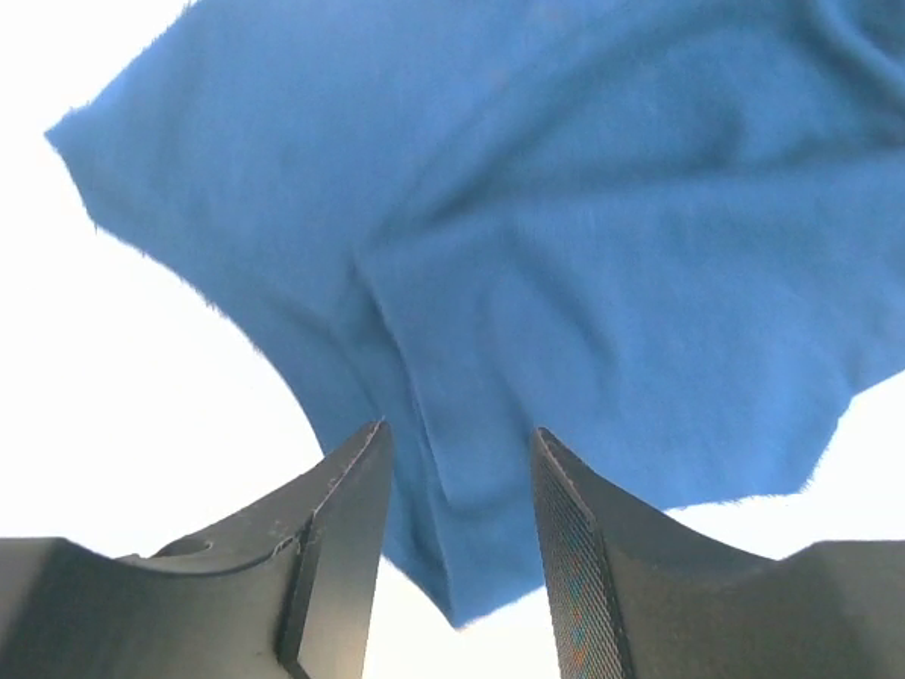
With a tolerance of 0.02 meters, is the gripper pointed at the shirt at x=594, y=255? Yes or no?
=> No.
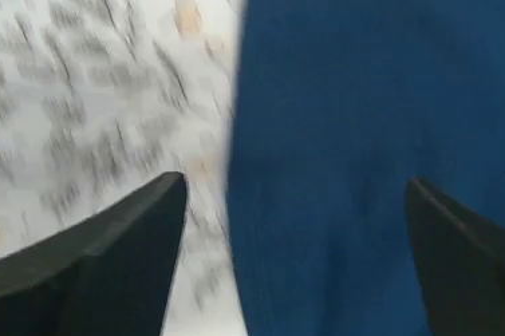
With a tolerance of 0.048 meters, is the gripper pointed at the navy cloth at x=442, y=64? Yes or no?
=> No.
